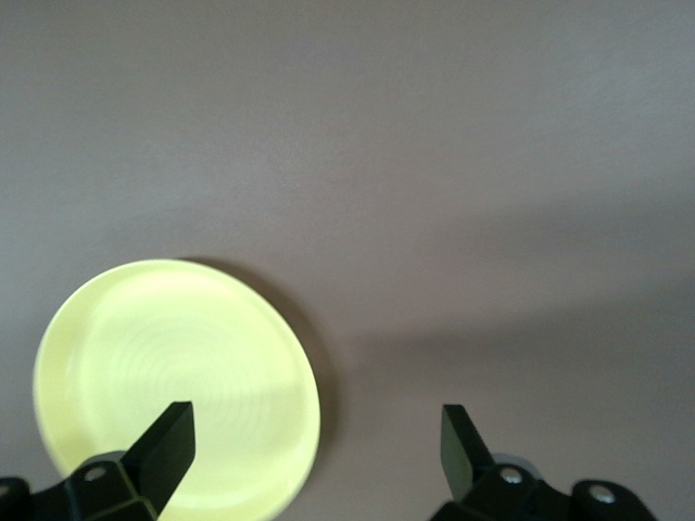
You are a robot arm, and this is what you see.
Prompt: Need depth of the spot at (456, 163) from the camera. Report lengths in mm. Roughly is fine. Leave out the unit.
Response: 237

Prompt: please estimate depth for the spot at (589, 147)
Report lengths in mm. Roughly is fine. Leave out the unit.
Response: 229

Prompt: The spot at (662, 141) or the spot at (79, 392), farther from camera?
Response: spot at (79, 392)

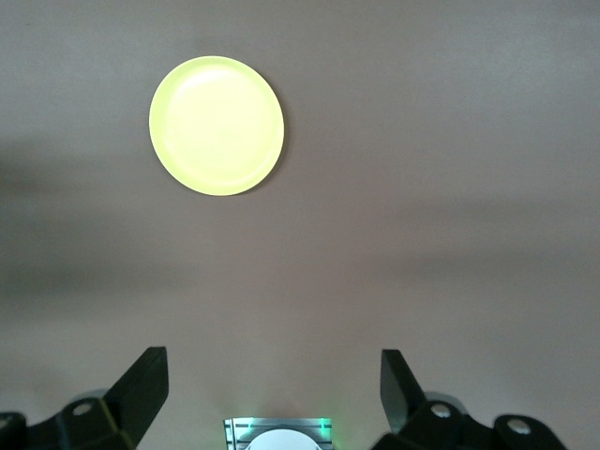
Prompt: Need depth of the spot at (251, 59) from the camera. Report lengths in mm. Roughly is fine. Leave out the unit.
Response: 486

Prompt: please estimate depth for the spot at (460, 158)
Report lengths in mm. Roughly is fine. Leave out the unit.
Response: 514

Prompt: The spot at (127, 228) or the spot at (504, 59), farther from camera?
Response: spot at (127, 228)

